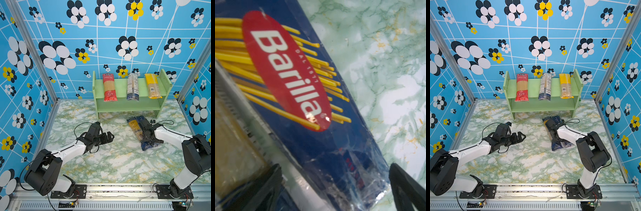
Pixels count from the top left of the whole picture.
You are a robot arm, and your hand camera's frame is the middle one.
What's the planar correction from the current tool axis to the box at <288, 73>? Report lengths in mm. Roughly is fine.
30mm left and 69mm up

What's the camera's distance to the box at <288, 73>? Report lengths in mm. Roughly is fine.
77mm

